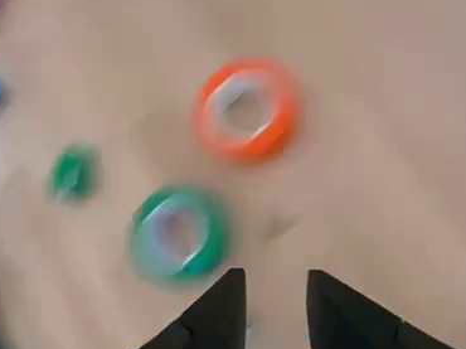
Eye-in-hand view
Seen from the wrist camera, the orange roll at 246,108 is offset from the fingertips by 0.007 metres left.
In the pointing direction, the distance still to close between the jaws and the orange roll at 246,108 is 0.192 metres.
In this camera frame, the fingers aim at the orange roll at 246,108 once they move up.
